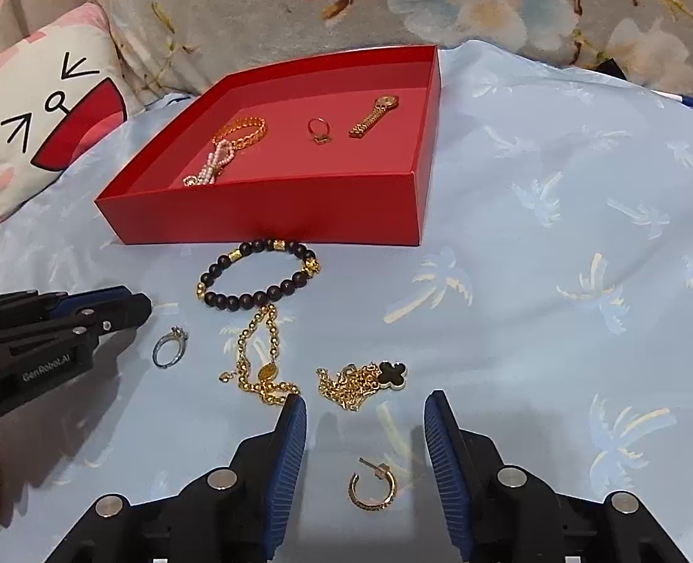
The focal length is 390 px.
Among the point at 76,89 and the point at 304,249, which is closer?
the point at 304,249

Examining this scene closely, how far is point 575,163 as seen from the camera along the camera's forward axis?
244 mm

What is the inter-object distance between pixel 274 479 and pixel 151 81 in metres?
0.756

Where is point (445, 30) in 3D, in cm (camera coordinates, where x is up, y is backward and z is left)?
(31.6, -40.1, -11.8)

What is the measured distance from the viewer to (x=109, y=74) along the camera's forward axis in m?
0.508

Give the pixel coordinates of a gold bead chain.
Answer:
[263,371]

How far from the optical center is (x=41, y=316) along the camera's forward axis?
174 millimetres

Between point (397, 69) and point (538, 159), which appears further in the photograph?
point (397, 69)

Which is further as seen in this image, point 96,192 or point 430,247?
point 96,192

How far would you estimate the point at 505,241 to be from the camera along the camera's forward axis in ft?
0.690

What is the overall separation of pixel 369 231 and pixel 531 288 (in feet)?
0.307

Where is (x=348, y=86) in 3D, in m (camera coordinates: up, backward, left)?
(0.210, -0.379, 0.000)

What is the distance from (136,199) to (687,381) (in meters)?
0.340

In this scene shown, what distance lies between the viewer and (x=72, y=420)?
16.8 cm

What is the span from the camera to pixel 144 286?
0.239 metres

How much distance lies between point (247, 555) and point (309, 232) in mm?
187

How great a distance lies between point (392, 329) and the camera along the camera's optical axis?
0.179 m

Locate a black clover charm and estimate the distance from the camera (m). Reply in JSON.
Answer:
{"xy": [393, 374], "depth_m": 0.160}

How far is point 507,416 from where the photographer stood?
0.137 metres
